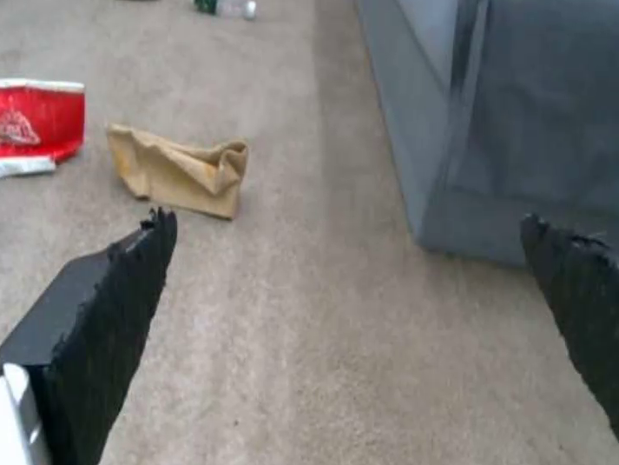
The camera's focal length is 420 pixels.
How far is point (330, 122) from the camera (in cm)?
80.6
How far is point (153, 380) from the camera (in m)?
0.405
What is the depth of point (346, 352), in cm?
47.0
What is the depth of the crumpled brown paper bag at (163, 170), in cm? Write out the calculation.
True size ≈ 17.0 cm
Opposite edges: (114, 164), (242, 181)
Size in the image = √((242 − 114)² + (181 − 164)²) = 129 px
Depth = focal length × true size / size in the image = 420 × 17.0 / 129 = 55.3 cm
